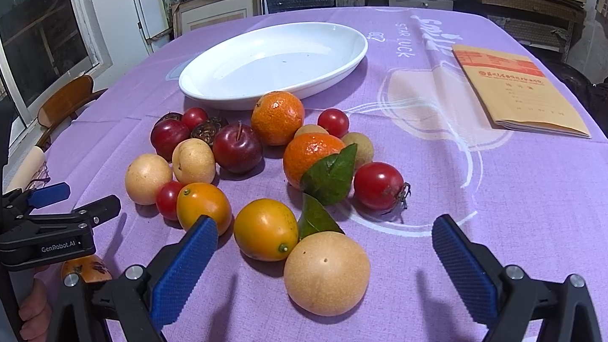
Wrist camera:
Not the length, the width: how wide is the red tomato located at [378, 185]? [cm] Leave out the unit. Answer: 3.0
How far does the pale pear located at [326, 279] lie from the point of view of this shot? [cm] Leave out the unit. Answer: 11.0
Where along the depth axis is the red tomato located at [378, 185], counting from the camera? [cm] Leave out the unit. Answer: 15.5
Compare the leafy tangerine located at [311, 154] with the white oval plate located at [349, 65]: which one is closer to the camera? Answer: leafy tangerine
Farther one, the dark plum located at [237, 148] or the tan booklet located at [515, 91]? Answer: tan booklet
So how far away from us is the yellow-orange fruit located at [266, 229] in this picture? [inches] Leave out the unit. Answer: 5.2
